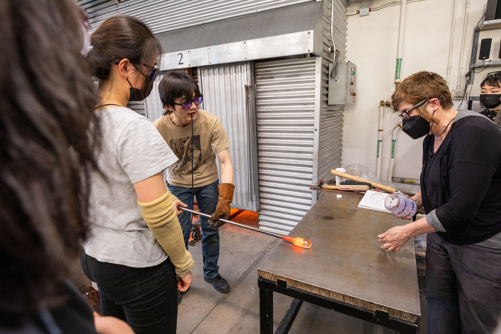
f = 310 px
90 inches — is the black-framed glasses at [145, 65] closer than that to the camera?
Yes
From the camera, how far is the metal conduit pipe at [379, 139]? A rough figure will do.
114 inches
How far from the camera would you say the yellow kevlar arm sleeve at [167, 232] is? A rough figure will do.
41 inches
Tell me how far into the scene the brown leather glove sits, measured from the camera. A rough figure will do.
66 inches
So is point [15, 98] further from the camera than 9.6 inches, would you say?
Yes
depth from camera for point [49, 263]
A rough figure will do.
22 inches
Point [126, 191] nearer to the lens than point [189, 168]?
Yes
